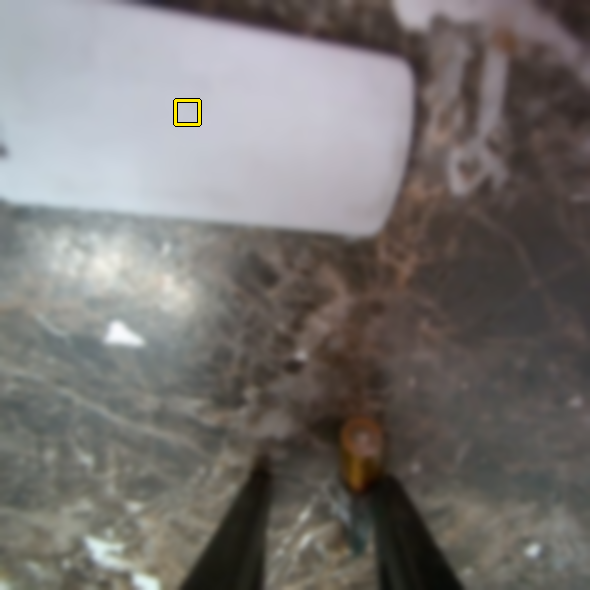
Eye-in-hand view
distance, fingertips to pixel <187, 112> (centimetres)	9.1
